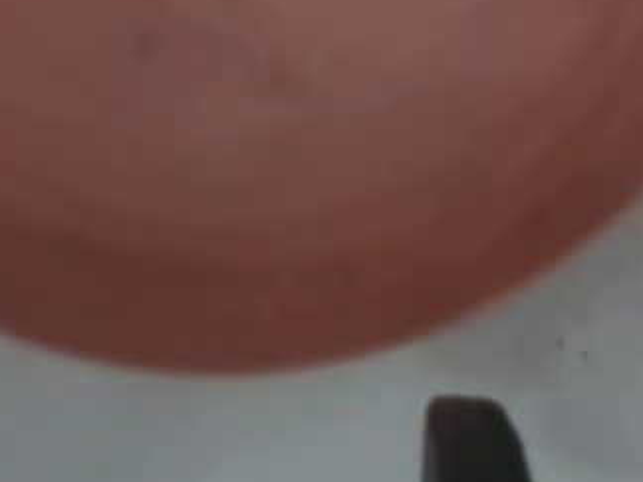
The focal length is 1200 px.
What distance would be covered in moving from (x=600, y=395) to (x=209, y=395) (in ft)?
0.23

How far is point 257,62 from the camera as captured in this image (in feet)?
0.70

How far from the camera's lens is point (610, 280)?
0.21 m

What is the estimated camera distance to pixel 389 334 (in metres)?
0.21

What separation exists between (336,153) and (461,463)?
4.34 inches

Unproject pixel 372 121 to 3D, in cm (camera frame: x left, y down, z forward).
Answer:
(-0.9, -2.1, 21.2)

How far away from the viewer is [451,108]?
208 mm

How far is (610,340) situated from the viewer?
8.41 inches

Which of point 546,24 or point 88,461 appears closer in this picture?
point 546,24

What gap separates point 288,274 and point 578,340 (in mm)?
51

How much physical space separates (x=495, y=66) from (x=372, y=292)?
0.146 feet

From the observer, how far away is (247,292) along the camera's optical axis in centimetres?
22.0

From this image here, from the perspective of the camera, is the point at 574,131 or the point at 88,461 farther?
the point at 88,461

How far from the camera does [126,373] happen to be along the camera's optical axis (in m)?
0.24

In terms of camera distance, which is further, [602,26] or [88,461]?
[88,461]

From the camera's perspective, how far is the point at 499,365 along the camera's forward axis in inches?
8.61

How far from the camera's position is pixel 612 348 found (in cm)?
21.4

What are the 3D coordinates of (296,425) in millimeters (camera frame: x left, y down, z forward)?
(5, 35, 229)

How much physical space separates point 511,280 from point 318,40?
0.05m

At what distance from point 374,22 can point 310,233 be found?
3.9 cm

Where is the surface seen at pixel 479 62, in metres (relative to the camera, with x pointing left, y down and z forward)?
(-0.027, -0.030, 0.206)
